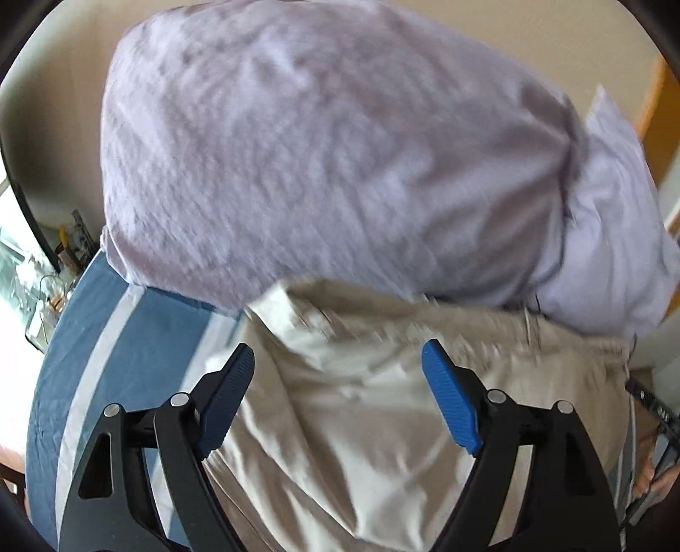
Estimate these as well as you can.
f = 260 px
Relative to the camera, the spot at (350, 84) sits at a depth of 16.6 cm.
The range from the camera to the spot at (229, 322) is 25.4 cm.
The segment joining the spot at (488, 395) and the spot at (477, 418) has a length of 1.0 cm.
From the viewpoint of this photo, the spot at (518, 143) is 18.5 cm away.
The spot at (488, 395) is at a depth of 6.7 cm.
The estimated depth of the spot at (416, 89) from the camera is 16.8 cm.
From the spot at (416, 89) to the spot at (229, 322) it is 28.6 cm.
